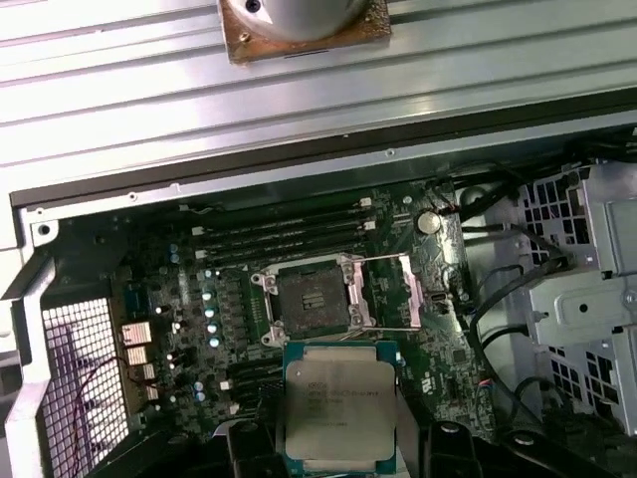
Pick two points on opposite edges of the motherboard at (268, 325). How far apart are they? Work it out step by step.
Actual size: about 30.0 cm
Edge pixels: (123, 340), (470, 306)
Apparent size = sqrt((470 - 123)^2 + (340 - 306)^2) = 349 px
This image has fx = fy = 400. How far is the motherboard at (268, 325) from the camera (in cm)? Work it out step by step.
Depth = focal length * actual size / apparent size = 400 * 30.0 / 349 = 34.4 cm
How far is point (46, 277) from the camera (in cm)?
22.1
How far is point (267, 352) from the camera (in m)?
0.353
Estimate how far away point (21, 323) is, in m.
0.221
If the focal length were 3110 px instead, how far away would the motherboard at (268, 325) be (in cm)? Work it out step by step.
Depth = focal length * actual size / apparent size = 3110 * 30.0 / 349 = 267.3 cm
